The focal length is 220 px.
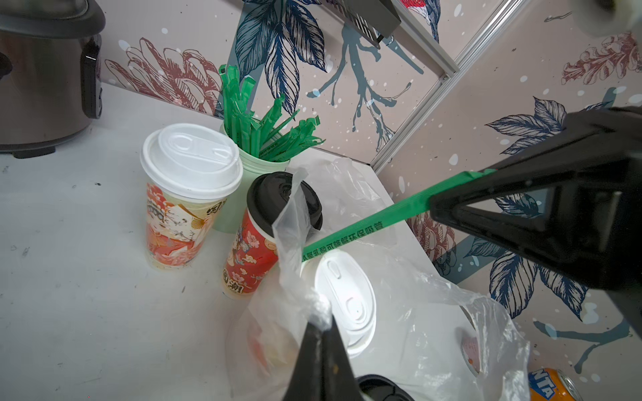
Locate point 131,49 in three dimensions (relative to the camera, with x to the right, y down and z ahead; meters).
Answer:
(-0.389, -0.286, 0.467)

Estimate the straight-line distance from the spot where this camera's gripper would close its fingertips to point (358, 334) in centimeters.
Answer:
10.7

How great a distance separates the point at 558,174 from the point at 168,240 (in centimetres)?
31.7

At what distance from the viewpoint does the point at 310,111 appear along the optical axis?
0.72 m

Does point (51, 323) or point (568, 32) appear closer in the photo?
point (51, 323)

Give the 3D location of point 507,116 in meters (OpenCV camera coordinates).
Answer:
(0.520, -0.207, 0.623)

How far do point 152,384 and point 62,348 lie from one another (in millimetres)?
87

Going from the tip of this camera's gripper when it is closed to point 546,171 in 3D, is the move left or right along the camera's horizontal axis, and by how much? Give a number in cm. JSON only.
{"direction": "right", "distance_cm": 10.3}

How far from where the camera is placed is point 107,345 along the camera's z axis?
0.754 ft

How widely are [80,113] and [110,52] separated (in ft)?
0.80

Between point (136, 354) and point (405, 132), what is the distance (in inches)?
36.34

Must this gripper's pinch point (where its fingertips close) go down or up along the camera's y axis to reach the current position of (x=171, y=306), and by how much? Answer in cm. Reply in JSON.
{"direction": "down", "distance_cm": 7.8}

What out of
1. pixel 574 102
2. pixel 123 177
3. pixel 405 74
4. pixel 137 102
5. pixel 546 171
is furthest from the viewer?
pixel 405 74

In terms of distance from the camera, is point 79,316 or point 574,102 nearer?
point 79,316

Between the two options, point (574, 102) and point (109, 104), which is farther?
point (574, 102)

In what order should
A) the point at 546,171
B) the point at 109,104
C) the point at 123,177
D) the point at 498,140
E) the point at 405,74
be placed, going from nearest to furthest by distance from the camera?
the point at 546,171 < the point at 123,177 < the point at 109,104 < the point at 498,140 < the point at 405,74

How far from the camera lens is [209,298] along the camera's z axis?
1.005ft

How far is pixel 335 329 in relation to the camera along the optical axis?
8.4cm

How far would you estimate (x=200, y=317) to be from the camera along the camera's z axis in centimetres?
28.7

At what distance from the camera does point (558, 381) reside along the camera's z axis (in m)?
0.44

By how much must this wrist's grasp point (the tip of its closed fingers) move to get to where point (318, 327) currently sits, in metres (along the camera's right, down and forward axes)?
(0.000, -0.005, -0.012)

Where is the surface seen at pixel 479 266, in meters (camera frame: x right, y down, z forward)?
(0.458, 0.189, 0.644)

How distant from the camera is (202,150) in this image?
0.22 metres

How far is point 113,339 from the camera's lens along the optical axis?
234mm

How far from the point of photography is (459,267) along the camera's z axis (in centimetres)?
68.8

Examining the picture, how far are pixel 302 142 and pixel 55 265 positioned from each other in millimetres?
309

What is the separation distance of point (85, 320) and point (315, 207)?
0.858ft
